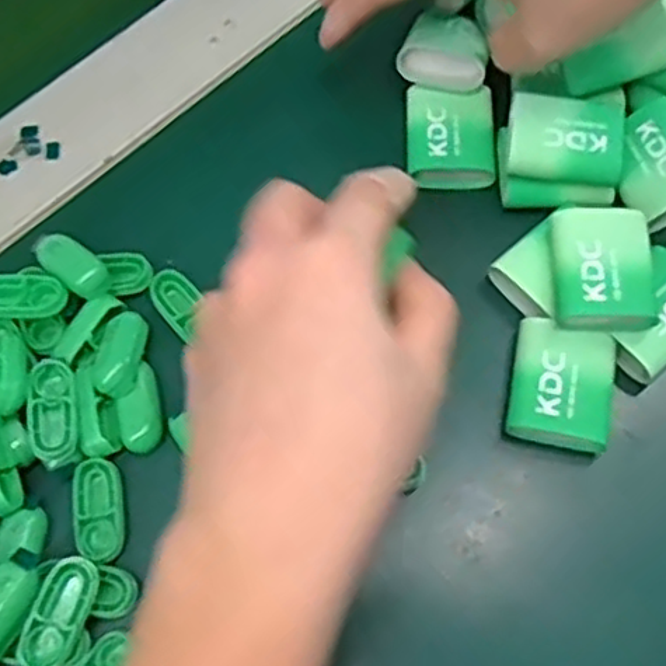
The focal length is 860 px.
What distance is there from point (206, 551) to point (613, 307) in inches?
6.32

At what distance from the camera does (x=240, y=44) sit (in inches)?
14.51

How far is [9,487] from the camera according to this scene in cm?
28.8

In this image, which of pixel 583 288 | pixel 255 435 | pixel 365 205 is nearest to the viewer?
pixel 255 435

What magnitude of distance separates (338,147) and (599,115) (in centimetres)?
10.5

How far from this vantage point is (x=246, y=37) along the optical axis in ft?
1.210

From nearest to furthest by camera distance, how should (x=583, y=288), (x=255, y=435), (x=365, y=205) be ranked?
(x=255, y=435) → (x=365, y=205) → (x=583, y=288)

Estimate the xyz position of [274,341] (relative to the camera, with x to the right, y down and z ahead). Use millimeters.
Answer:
(-16, 2, 229)

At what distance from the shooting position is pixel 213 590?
210 mm

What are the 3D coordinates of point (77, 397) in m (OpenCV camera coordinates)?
(-0.088, 0.022, 0.300)

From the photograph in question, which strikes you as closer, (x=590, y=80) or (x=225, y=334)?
(x=225, y=334)

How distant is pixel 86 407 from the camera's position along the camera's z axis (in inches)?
11.82

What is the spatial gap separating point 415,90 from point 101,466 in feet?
0.618

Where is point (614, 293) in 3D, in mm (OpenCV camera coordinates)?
(97, -14, 291)

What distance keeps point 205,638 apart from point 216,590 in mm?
11

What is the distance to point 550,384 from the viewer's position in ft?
0.977

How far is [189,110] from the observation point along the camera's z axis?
353 millimetres

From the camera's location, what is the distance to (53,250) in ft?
1.047

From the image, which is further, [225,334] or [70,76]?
[70,76]

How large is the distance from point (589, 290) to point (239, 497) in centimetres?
14.6

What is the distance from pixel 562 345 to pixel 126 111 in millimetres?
205

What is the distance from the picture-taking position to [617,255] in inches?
11.68

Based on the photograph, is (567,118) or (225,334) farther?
(567,118)
